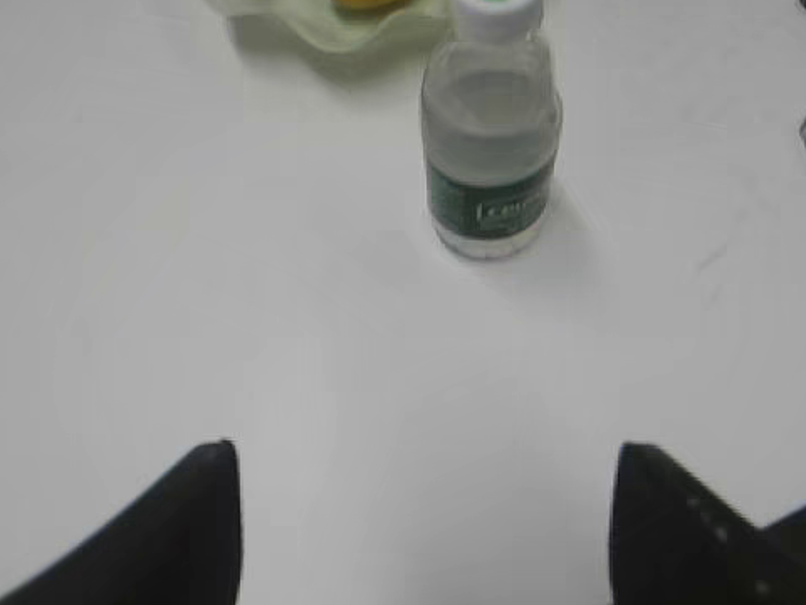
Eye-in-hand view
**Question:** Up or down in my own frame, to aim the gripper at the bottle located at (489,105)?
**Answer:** Up.

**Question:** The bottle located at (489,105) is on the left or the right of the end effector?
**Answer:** Right.

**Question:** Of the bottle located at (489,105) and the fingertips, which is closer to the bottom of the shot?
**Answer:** The fingertips.

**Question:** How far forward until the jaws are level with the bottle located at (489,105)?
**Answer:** 0.216 m.

